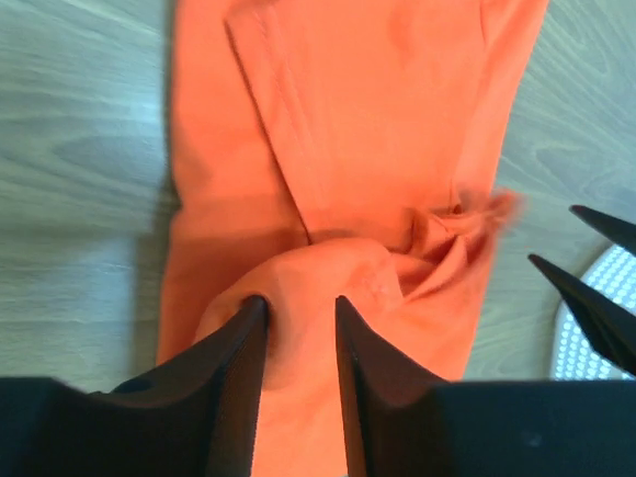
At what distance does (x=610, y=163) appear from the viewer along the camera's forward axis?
1.581 feet

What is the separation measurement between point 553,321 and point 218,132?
0.491m

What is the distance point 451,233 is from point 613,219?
0.086m

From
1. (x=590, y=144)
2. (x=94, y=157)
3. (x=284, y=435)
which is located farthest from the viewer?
(x=590, y=144)

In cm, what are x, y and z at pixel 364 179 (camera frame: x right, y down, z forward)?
(2.5, -3.2, 23.2)

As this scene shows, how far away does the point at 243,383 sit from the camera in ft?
0.316

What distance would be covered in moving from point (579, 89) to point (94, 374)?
430 millimetres

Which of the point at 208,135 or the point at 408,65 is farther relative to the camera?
the point at 408,65

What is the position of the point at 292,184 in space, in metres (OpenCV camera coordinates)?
(-0.012, -0.024, 0.196)

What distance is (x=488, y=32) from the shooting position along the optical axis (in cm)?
25.7

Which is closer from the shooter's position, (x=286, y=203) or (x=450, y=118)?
(x=286, y=203)

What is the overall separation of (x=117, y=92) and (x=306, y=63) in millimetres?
79

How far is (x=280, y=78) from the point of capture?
17.9 cm

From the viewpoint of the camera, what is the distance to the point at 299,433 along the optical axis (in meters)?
0.237

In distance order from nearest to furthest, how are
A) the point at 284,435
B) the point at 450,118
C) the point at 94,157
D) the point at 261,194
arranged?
the point at 94,157
the point at 261,194
the point at 284,435
the point at 450,118

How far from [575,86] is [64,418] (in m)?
0.443

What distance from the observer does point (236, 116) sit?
17.7 centimetres

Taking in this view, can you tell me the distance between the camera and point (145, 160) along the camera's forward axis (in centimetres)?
16.7

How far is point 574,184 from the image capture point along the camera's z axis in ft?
1.425

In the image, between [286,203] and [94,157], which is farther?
[286,203]

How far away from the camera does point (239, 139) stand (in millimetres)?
180

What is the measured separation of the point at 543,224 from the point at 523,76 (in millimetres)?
158

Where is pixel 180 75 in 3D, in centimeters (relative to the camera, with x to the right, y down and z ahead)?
(-5.1, -6.1, 16.1)
